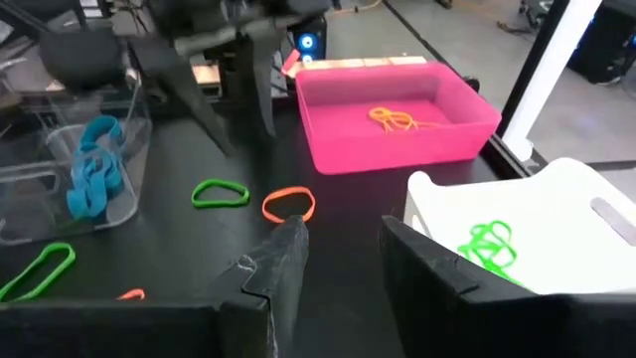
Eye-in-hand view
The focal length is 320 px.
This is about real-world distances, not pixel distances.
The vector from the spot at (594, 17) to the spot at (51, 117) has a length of 337.1 centimeters.
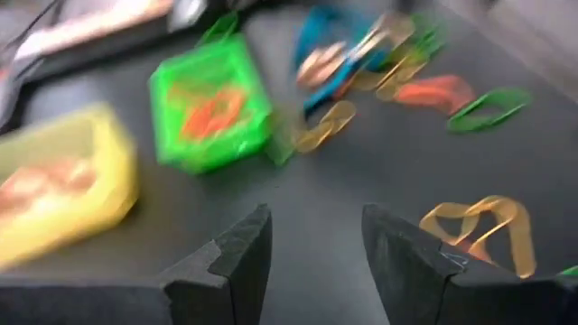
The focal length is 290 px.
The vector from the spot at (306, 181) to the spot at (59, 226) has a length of 26.6 centimeters.
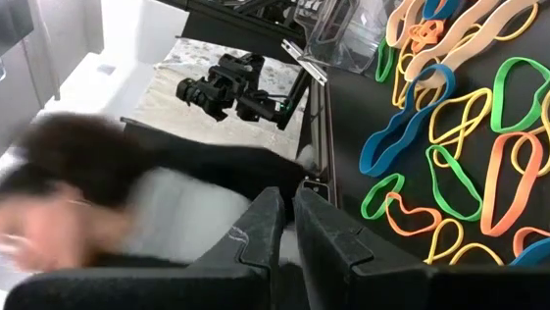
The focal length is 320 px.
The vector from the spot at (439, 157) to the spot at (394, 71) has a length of 18.7 centimeters.
